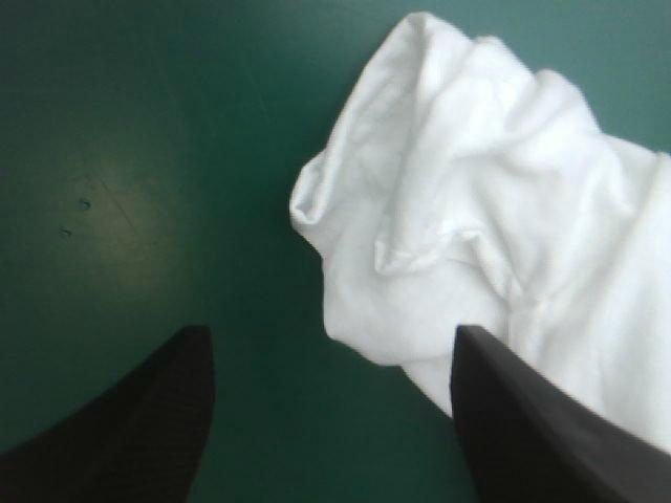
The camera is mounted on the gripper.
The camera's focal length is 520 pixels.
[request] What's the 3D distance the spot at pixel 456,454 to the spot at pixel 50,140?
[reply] 7.6 inches
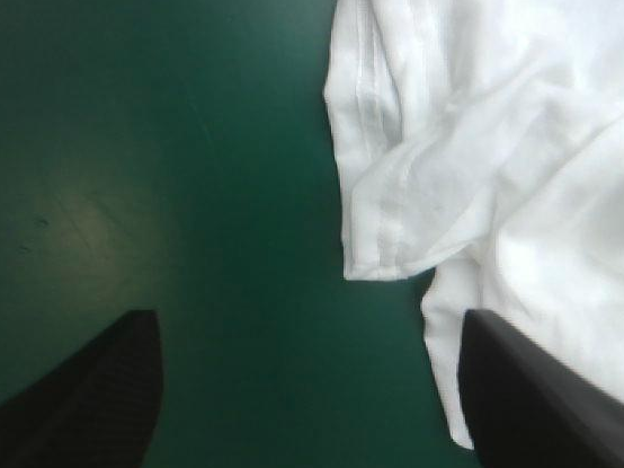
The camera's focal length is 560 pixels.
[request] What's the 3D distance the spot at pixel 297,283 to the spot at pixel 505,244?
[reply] 3.2 inches
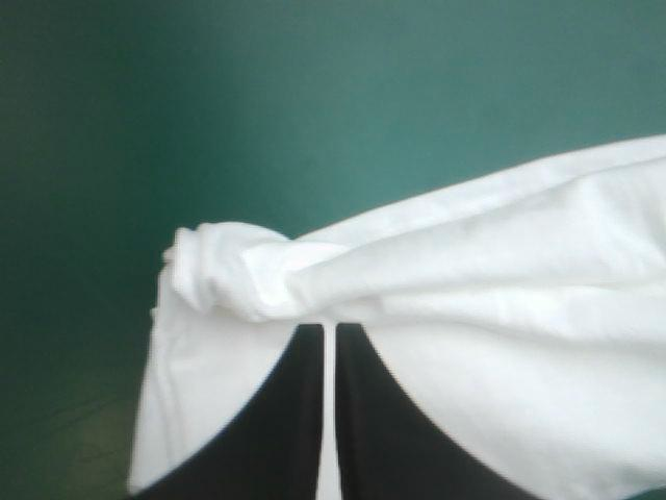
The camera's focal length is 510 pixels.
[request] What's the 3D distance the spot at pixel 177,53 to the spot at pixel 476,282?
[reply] 6.7 inches
